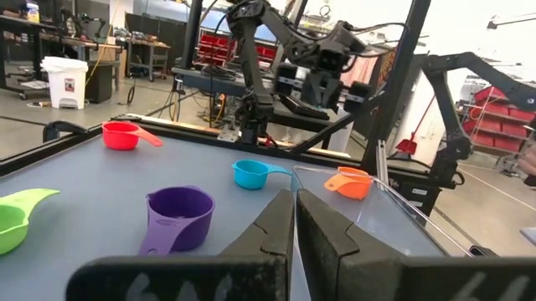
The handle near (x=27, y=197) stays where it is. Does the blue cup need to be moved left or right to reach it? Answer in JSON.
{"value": "left"}

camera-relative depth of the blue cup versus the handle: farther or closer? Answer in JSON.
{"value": "farther"}

